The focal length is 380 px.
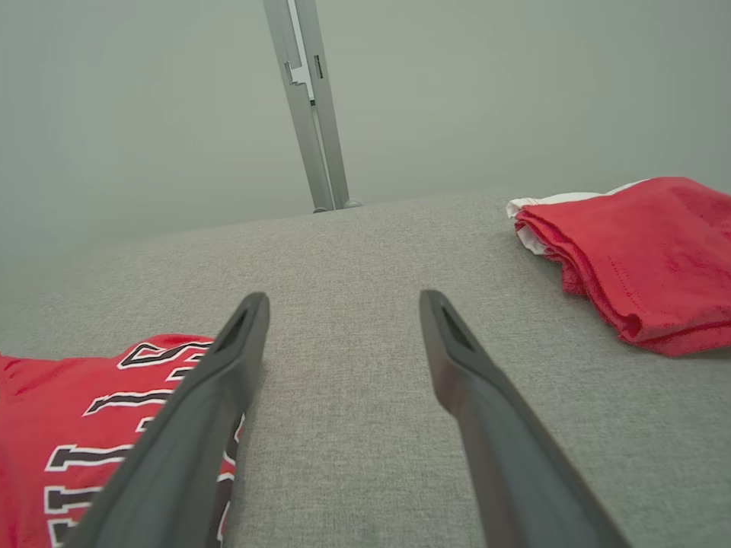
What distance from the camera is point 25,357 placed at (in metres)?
0.288

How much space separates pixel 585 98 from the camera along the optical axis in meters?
0.636

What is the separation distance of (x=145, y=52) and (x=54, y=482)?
678 mm

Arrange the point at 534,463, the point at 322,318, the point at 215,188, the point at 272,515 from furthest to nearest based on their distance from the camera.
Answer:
the point at 215,188
the point at 322,318
the point at 272,515
the point at 534,463

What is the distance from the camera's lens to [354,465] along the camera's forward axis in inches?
7.64

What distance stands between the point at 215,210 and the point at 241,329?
2.456ft

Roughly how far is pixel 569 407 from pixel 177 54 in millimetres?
722

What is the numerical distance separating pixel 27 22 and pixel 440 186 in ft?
2.561

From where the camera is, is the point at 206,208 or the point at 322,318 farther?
the point at 206,208

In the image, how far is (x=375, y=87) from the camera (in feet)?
2.076

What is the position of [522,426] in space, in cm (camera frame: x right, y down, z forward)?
(2.8, 2.8, 7.0)

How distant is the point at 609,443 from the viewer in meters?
0.191

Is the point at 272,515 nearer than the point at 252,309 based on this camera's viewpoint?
No

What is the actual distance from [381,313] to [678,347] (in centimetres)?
17.3

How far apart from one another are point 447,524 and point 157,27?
75.1 cm

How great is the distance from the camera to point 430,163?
0.712 meters

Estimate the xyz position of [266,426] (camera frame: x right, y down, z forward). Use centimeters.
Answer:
(-5.8, 9.0, 21.4)

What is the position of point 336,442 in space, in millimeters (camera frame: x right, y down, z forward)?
(-16, 92, 204)

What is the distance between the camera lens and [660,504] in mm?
169

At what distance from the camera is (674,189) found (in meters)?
0.278

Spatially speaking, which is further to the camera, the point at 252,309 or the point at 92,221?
the point at 92,221

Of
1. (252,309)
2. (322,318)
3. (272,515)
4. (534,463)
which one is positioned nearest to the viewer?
(534,463)

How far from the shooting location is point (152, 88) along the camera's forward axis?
624 millimetres
